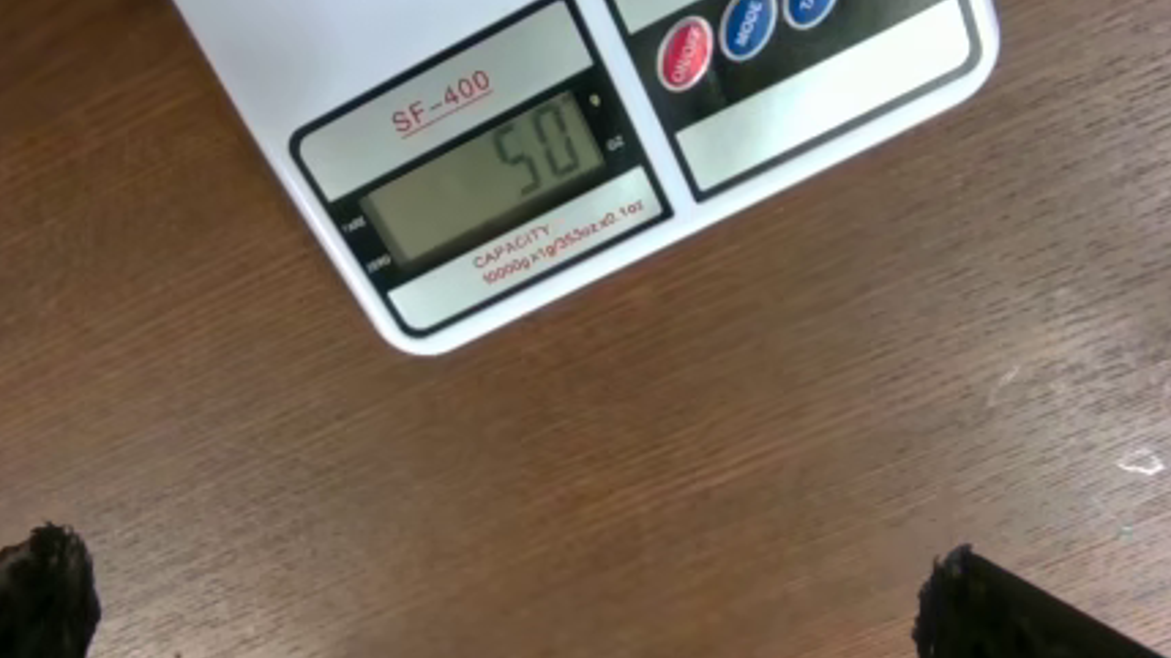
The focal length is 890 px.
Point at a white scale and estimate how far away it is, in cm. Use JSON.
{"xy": [560, 28], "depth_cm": 18.5}
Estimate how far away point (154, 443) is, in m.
0.23
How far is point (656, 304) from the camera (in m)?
0.22
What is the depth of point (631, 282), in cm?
22.1
